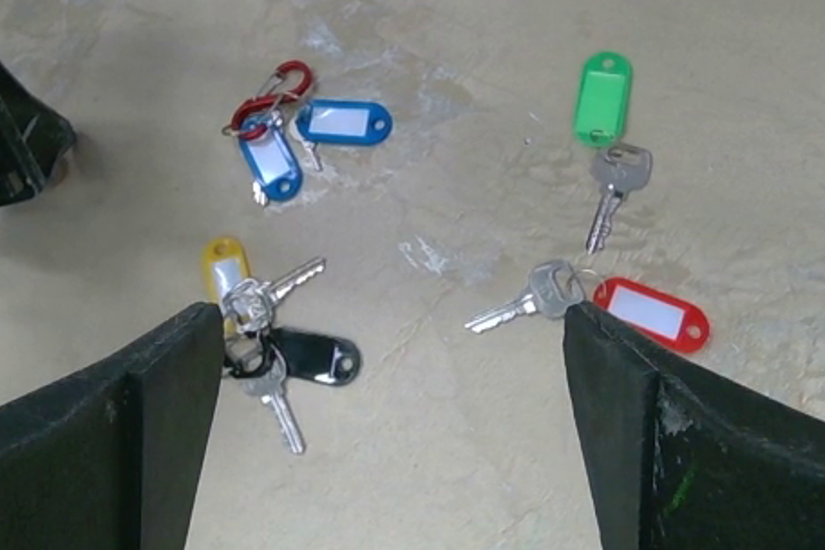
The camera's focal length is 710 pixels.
Toward which side of the frame must the green-tagged key seen at (605, 87) be moved to get to the red clip seen at (270, 96)? Say left or right. Left.
To get to the red-tagged key seen at (668, 319), must the red clip seen at (270, 96) move right or left in the picture? Right.
If the silver key seen at (552, 288) stays put, which way does the red clip seen at (270, 96) go to reach it, right or left? Right.
To bring the silver key seen at (552, 288) over to the green-tagged key seen at (605, 87), does the robot need to move it down or up in the image? Up.
On the screen, which way vertically is the red-tagged key seen at (668, 319) from the green-tagged key seen at (605, 87)? Up or down? Down.
